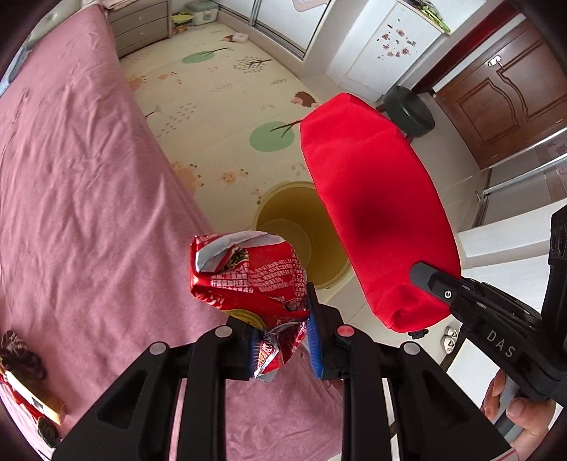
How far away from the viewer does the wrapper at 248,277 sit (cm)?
Depth: 7.8 centimeters.

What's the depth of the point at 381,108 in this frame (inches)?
About 43.6 inches from the camera.

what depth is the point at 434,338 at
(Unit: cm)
93.3 centimeters or so.

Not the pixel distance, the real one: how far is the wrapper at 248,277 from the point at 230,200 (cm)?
Somewhere around 73.6 centimeters.

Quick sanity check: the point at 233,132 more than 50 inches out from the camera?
No

